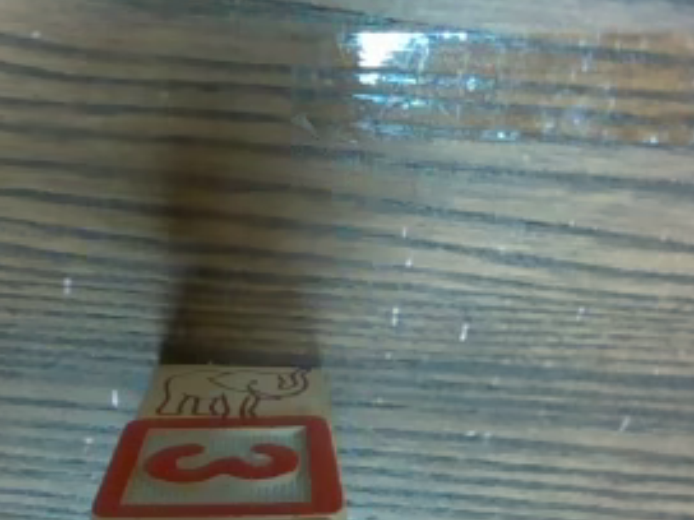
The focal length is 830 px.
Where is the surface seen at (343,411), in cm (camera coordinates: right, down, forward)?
(-0.1, 2.9, 15.5)

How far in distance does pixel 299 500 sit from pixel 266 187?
0.214 ft

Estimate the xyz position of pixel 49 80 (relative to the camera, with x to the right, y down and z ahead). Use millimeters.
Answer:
(-51, -31, 138)

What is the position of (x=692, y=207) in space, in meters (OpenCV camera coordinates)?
(0.059, -0.009, 0.153)

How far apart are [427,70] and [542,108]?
0.068ft

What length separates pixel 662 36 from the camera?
0.147 meters

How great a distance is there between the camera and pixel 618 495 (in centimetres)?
16.3

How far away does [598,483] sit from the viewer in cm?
16.2

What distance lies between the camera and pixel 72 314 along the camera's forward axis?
0.480 ft

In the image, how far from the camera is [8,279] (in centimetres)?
14.4

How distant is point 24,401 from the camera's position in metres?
0.149

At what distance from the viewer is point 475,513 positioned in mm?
161

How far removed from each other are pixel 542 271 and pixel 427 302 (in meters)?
0.021

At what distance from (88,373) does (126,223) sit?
0.029 meters

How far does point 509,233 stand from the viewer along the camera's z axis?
0.151 metres

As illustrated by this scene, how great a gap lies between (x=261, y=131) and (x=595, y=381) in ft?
0.251

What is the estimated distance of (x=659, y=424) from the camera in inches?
6.33

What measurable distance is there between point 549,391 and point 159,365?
2.85 inches
